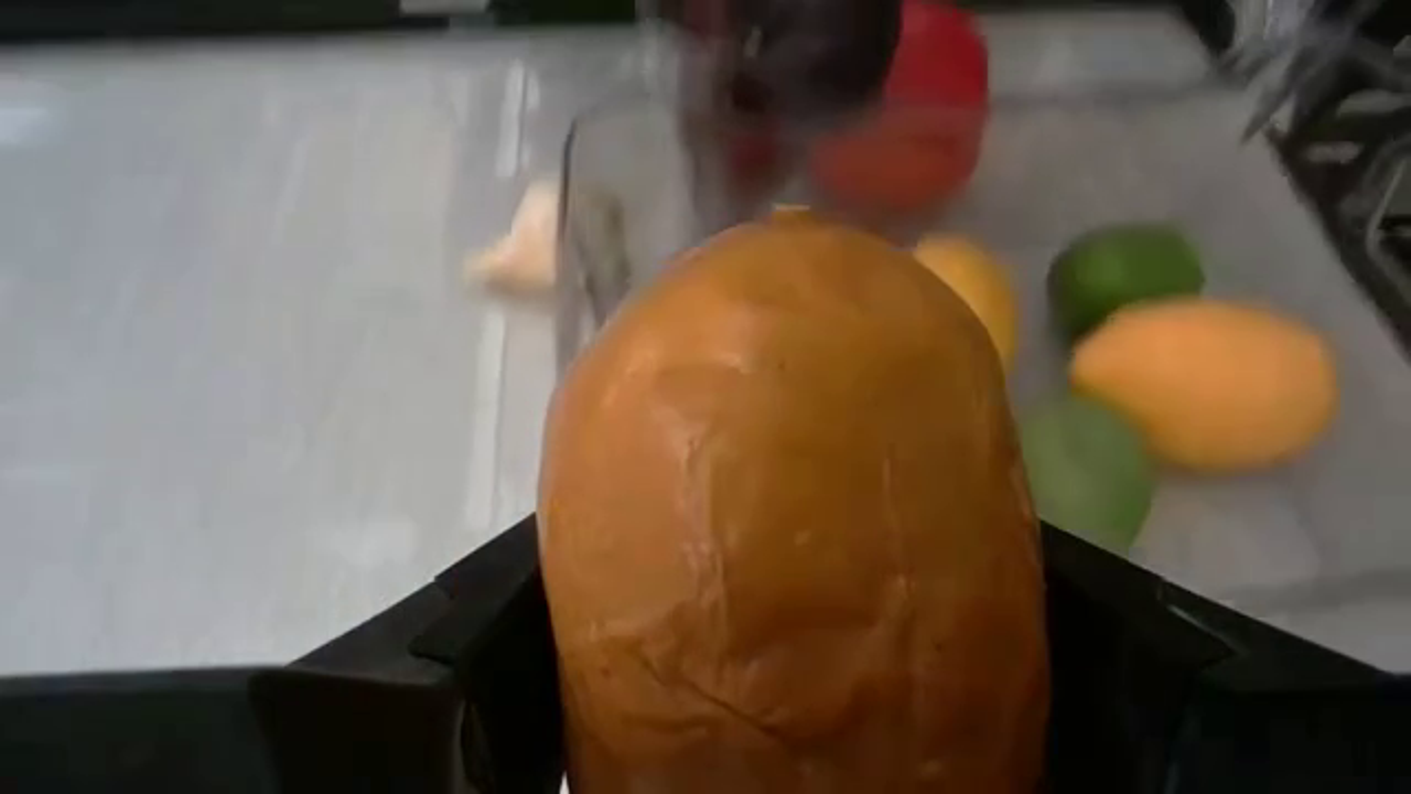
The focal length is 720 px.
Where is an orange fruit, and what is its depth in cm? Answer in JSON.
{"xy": [796, 508], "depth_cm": 6.3}
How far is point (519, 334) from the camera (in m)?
0.302
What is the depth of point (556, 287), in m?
0.307
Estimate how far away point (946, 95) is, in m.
0.270
